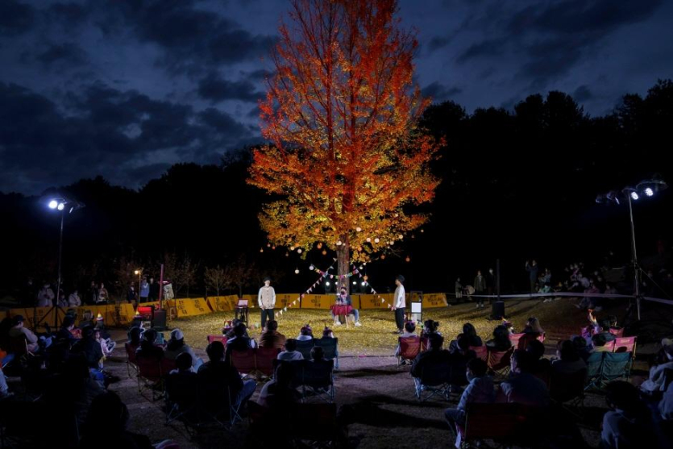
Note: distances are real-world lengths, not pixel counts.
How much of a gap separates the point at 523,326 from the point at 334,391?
1178 centimetres

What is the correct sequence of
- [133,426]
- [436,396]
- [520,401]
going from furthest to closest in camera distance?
[436,396]
[133,426]
[520,401]

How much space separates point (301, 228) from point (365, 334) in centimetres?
665

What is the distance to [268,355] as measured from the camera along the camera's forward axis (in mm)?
9961

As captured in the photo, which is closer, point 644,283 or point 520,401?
point 520,401

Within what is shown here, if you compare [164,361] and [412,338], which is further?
[412,338]

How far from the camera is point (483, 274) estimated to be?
35875 mm

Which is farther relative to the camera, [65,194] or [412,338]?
[65,194]

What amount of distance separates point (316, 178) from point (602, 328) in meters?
12.4

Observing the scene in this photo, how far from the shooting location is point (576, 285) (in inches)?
893

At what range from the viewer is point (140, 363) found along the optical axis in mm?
9164

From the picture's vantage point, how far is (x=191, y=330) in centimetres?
1958

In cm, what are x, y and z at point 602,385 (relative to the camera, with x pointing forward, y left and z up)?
(983, -483, -292)

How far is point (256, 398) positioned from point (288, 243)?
1435cm

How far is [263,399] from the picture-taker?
638 cm

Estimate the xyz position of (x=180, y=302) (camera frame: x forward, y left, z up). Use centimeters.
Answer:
(2572, 742, -371)

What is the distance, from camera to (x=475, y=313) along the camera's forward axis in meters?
23.7

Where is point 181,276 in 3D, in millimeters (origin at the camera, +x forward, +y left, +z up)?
(31062, 8873, -2958)

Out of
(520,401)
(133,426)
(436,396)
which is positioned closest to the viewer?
(520,401)

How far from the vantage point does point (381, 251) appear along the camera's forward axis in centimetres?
3778

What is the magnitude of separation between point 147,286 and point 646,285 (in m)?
21.0

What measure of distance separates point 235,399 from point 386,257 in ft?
106

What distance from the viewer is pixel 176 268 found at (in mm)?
33906
